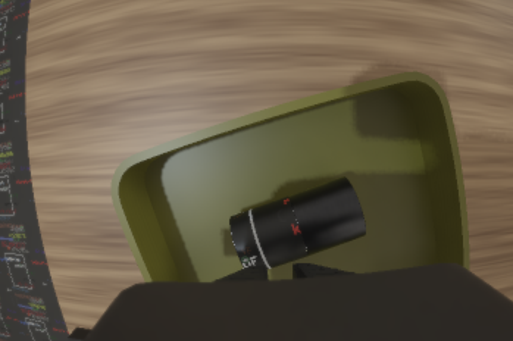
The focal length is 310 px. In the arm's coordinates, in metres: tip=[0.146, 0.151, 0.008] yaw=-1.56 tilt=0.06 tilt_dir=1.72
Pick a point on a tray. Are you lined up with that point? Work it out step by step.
Tray: at (297, 155)
Spot straight below the gripper: (278, 264)
Gap right in the image ≈ 0.010 m
Gap up in the image ≈ 0.041 m
Image right, in the arm's axes = (cos(yaw), sin(yaw)) = (cos(-1.56), sin(-1.56)) = (0.011, -1.000)
Image up, in the arm's axes = (-sin(yaw), cos(yaw)) = (1.000, 0.011)
Move = gap right × image right + gap up × image up = 0.010 × (0.011, -1.000) + 0.041 × (1.000, 0.011) = (0.041, -0.010) m
Goal = tip + move = (0.146, 0.151) + (0.041, -0.010) = (0.187, 0.141) m
Length of the move = √(0.041² + (-0.010)²) = 0.042 m
Lined up (within 0.02 m)? 0.042 ≥ 0.02, so no
